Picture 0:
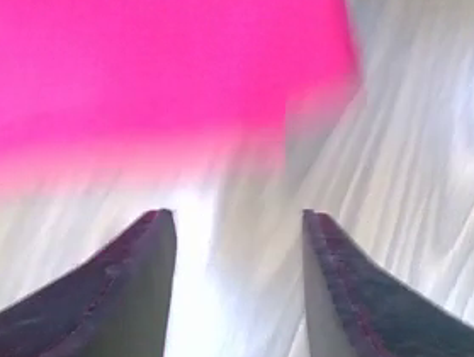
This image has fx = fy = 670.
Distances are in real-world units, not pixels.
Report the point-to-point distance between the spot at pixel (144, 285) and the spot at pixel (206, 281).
Approx. 160 mm.
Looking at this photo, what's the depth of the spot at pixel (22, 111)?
Approx. 274 mm.
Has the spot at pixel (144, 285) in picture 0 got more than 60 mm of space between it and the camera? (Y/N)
Y.
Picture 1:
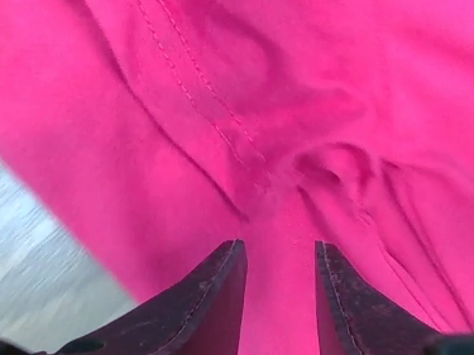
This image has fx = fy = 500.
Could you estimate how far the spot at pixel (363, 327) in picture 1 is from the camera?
Approx. 78 mm.
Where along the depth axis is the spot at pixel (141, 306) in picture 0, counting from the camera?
Approx. 114 mm.
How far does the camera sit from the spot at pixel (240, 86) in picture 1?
Approx. 182 mm.
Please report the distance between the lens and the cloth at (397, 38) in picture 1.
Approx. 184 mm.
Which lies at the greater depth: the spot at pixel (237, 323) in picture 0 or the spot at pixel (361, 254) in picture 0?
The spot at pixel (237, 323) in picture 0.
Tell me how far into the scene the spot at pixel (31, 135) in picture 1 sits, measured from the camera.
Approx. 173 mm.
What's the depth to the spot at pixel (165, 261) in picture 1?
Approx. 189 mm.
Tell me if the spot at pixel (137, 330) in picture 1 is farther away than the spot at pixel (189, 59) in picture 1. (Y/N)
N.
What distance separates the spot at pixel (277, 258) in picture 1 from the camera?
Approx. 196 mm.
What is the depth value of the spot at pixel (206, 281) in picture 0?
Approx. 275 mm.
